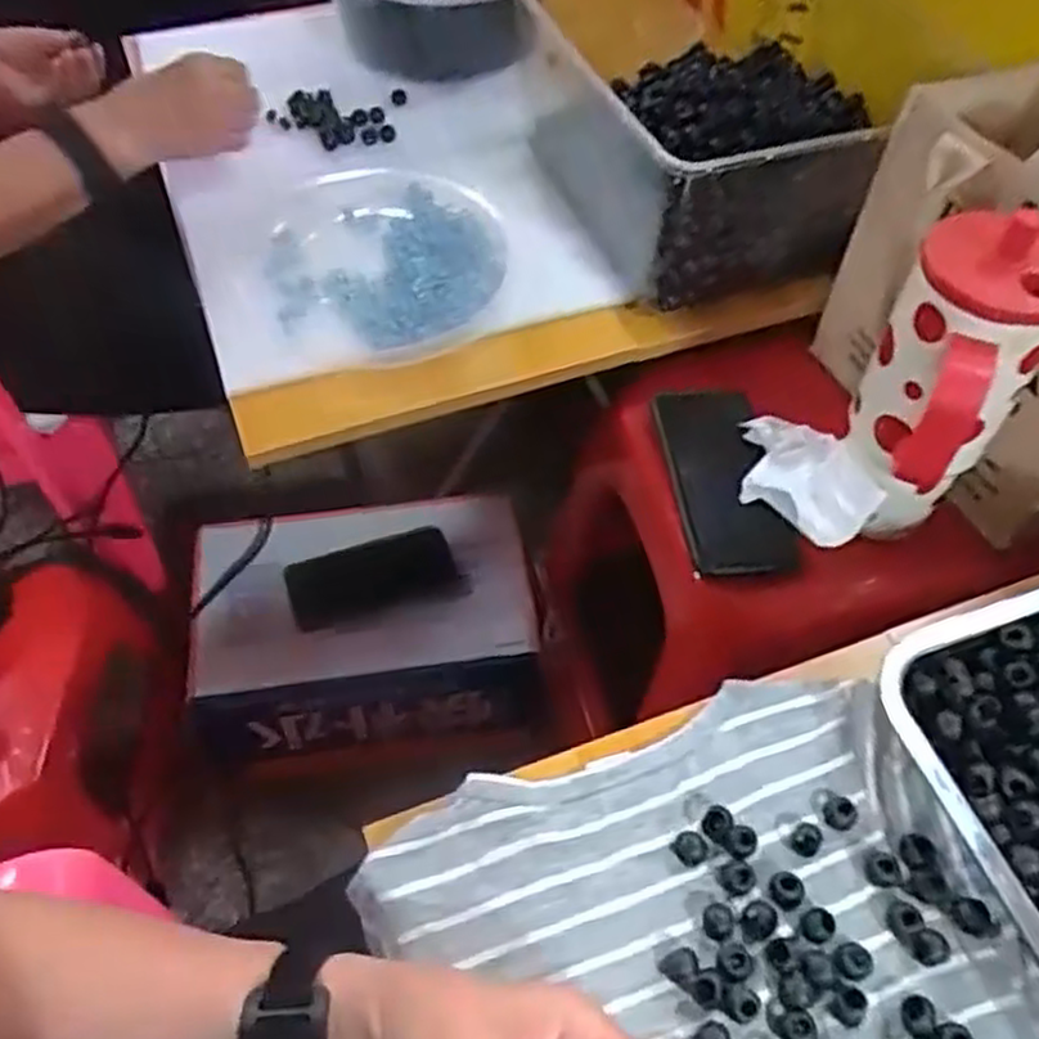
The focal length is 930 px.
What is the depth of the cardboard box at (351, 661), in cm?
97.7
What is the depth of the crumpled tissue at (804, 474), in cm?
65.1
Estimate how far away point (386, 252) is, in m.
0.717
